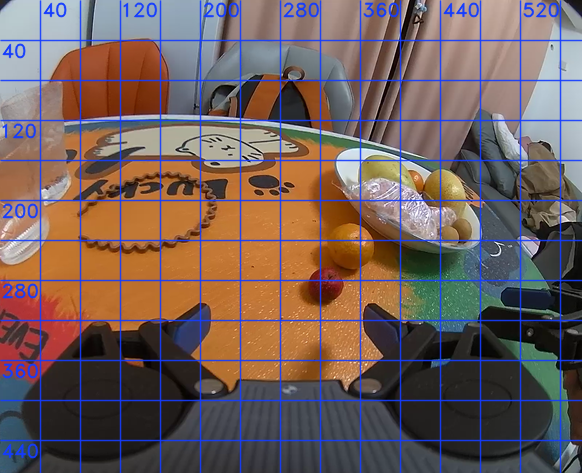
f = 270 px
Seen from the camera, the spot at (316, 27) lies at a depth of 43.5 inches.
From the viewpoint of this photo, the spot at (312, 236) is 10.2 inches away.
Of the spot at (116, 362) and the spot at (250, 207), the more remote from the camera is the spot at (250, 207).
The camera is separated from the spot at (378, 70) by 50.7 inches.
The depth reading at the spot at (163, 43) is 28.6 inches.
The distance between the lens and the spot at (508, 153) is 57.0 inches.
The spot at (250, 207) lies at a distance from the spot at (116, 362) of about 8.8 inches.
